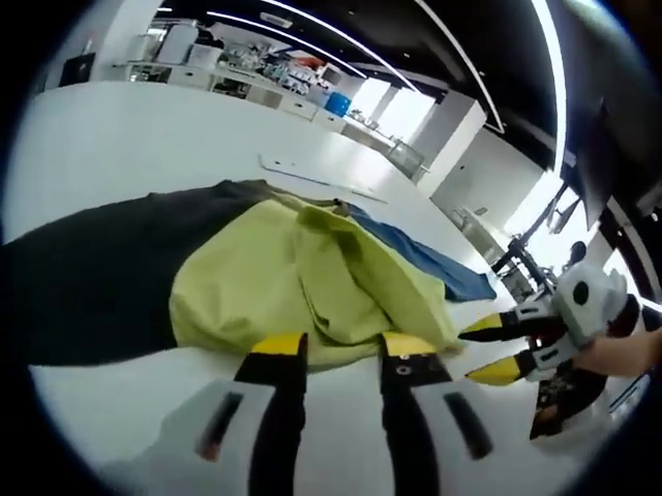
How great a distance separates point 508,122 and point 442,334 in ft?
16.644

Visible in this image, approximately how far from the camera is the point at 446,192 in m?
4.627

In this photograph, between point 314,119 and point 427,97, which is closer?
point 314,119

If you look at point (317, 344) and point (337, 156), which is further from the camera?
point (337, 156)

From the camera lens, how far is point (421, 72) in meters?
3.614

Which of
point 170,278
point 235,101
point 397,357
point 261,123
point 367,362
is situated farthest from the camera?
point 235,101

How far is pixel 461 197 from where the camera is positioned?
14.345 feet

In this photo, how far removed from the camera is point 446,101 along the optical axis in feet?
11.313

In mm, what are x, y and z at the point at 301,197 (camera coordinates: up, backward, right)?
(60, -290, -53)

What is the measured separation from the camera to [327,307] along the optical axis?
5.90 inches

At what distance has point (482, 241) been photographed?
201.9cm

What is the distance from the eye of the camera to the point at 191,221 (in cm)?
15.9

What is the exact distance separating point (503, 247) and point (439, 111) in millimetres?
3365

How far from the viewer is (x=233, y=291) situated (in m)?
0.122

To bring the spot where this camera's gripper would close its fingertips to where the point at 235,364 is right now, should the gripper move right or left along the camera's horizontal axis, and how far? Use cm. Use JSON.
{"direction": "left", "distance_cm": 6.0}

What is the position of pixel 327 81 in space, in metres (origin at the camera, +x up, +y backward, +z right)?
(3.878, -4.203, -0.310)

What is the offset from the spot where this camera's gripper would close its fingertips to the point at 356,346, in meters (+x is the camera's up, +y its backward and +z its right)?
(-0.027, -0.024, 0.014)

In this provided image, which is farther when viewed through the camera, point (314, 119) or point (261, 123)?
point (314, 119)

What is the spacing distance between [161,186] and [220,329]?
17.4 cm

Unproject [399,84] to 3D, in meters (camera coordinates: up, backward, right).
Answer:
(4.406, -4.747, 1.662)

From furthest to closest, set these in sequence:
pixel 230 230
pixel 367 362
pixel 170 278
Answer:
pixel 230 230, pixel 367 362, pixel 170 278

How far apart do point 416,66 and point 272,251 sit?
17.739ft

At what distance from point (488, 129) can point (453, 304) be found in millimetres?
5552

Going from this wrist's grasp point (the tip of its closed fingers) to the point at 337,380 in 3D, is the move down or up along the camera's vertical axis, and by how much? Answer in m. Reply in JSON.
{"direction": "down", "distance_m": 0.045}

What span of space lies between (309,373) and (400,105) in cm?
619.7

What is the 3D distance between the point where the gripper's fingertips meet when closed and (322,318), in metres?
0.018

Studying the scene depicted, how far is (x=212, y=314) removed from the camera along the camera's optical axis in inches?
4.07
